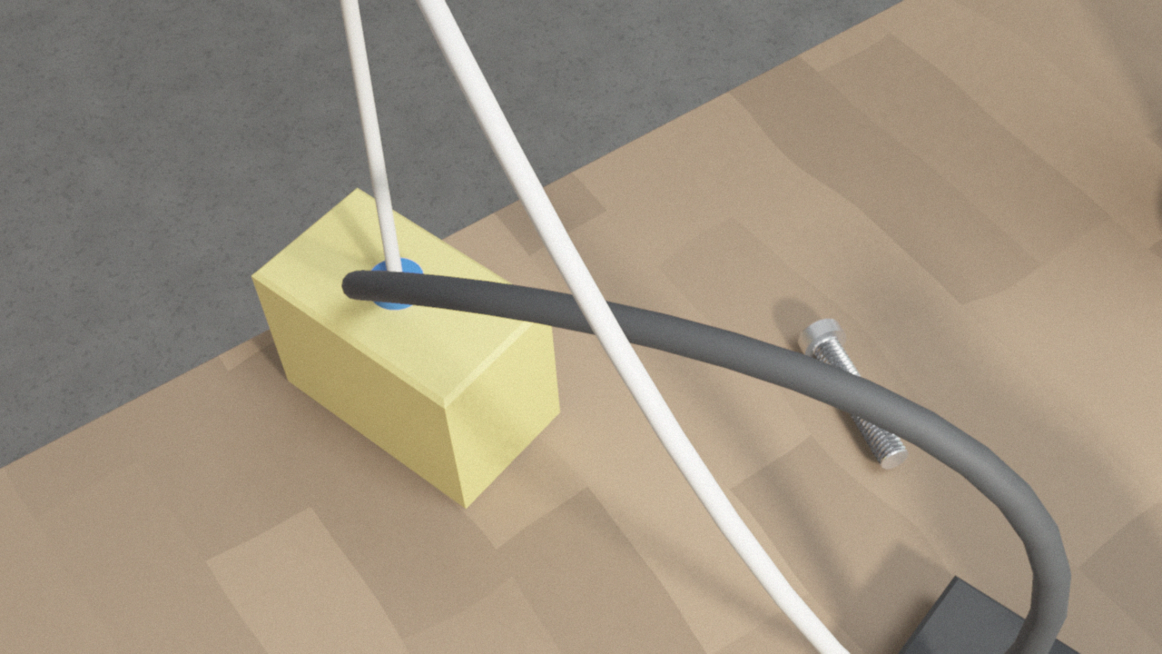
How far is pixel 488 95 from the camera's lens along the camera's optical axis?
307 mm

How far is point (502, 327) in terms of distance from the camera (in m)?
0.518

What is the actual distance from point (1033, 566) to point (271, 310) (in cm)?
30.1

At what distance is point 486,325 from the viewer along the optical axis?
0.519 meters

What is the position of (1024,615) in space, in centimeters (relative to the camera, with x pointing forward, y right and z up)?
(51.8, 16.0, -10.4)

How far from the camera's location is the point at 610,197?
0.653 metres

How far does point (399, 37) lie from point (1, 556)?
1.592m

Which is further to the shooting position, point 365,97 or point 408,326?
point 408,326

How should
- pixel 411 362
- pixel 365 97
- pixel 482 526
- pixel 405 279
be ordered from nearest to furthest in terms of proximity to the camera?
pixel 405 279, pixel 365 97, pixel 411 362, pixel 482 526

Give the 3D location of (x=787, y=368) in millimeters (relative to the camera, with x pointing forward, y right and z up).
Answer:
(362, 52, -10)

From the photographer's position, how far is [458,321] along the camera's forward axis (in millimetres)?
521

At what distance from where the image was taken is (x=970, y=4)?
2.372 ft

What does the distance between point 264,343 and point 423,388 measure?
13.3cm

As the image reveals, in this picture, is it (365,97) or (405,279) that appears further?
(365,97)

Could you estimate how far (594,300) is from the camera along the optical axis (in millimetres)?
310

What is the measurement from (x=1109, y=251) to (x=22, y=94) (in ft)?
5.772

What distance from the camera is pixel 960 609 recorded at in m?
0.493

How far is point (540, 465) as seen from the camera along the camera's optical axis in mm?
566

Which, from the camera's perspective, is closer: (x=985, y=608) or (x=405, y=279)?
(x=405, y=279)

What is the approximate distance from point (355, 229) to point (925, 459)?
0.784ft

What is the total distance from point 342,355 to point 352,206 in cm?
6.3

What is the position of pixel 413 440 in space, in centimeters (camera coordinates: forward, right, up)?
(54.2, -6.3, -4.3)

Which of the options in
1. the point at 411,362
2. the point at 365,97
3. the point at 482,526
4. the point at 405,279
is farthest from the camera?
the point at 482,526
